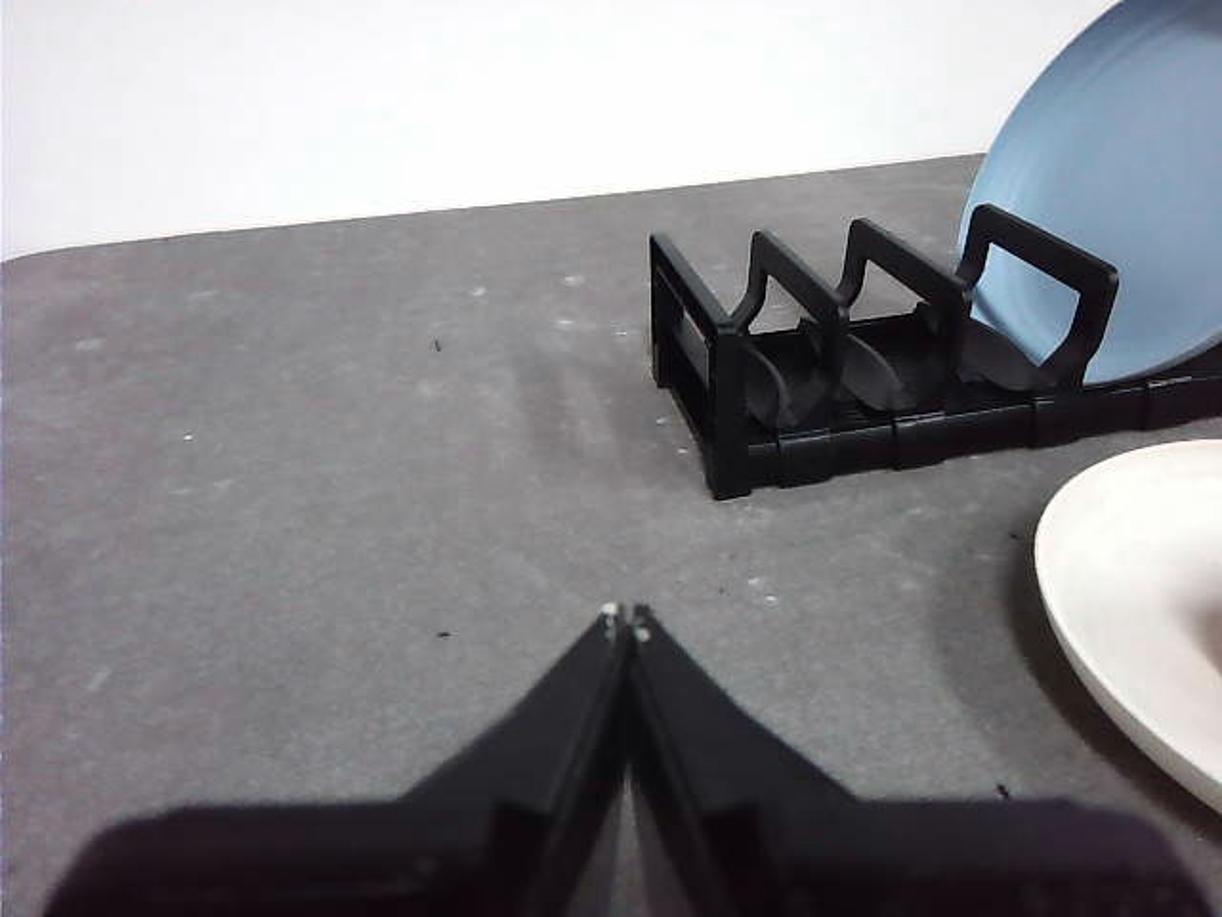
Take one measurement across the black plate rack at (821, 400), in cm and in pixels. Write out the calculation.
Physical size ≈ 20.4 cm
Edges: (653, 370), (1106, 328)
Size in the image = sqrt((1106 - 653)^2 + (370 - 328)^2) = 455 px
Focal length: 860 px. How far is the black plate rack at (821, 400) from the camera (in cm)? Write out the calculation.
Depth = focal length * physical size / size in the image = 860 * 20.4 / 455 = 38.6 cm
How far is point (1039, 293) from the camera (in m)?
0.442
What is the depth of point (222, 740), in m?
0.265
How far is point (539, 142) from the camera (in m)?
0.728
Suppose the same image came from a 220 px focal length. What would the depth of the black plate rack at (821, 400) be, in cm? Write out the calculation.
Depth = focal length * physical size / size in the image = 220 * 20.4 / 455 = 9.9 cm
